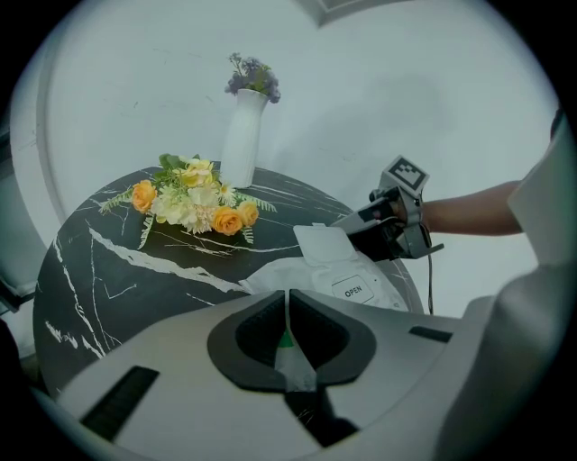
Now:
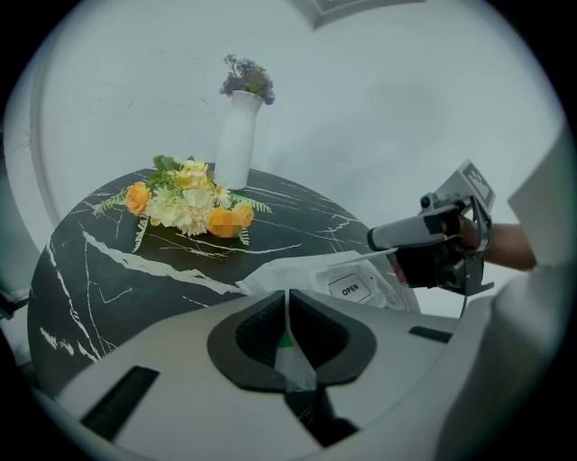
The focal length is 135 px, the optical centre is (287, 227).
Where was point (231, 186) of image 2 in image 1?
[236, 185]
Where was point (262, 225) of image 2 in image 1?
[267, 224]
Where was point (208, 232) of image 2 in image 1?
[213, 230]
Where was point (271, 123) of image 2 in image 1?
[277, 122]
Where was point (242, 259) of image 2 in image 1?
[246, 258]
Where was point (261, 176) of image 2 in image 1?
[266, 175]
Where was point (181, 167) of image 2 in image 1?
[187, 165]
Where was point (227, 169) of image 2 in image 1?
[233, 168]
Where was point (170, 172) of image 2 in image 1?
[176, 170]
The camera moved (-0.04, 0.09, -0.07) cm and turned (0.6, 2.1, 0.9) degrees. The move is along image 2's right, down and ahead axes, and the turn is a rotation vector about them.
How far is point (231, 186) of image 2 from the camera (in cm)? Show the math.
Match in image 1: (236, 185)
Lens distortion: small
Corrected for the turn = (236, 185) rotated by (-0.6, -2.1, -0.9) degrees = (230, 187)
Parallax in x = 230 - 231 = -1 px, too small to triangulate
Depth by eye ~ 33.3 cm
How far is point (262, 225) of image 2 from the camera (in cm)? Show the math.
Match in image 1: (267, 224)
Lens distortion: small
Corrected for the turn = (267, 224) rotated by (-0.6, -2.1, -0.9) degrees = (262, 226)
Parallax in y = 226 - 225 = 1 px, too small to triangulate
Depth by eye ~ 25.9 cm
